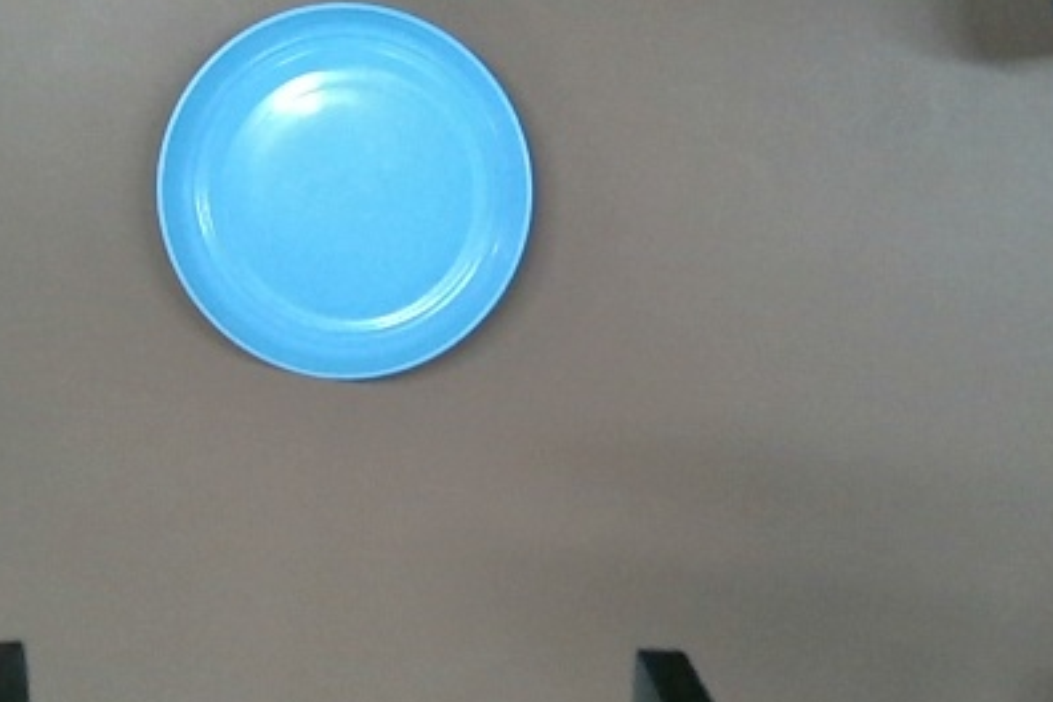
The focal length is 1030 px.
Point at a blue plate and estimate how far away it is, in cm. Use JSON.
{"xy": [344, 163], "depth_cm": 55.9}
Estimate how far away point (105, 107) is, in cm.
56.4
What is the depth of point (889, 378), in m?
0.578
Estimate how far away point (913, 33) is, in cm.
55.4
